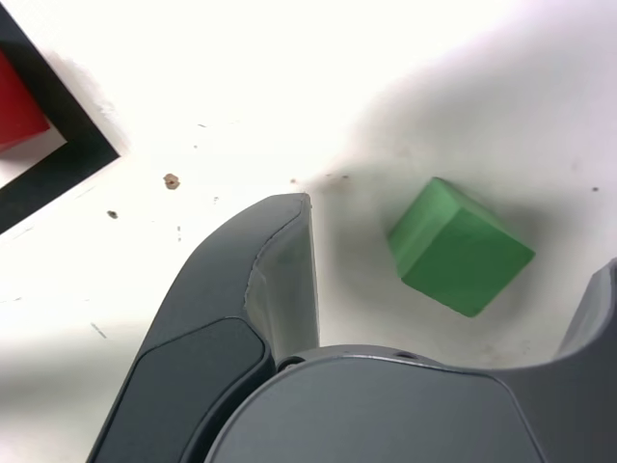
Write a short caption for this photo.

Gripper reaching for a green block

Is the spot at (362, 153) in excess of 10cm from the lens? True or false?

true

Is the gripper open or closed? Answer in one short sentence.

The gripper is open.

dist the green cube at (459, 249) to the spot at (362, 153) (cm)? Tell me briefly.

6.1cm or so.

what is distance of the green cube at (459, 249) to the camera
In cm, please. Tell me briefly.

It's roughly 14.8cm from the lens.

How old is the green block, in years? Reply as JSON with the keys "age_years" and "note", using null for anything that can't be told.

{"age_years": null, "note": "The photo doesn't show how old the block is."}

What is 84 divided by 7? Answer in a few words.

It is 12.

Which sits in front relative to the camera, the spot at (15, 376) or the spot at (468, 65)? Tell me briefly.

The spot at (468, 65) is closer to the camera.

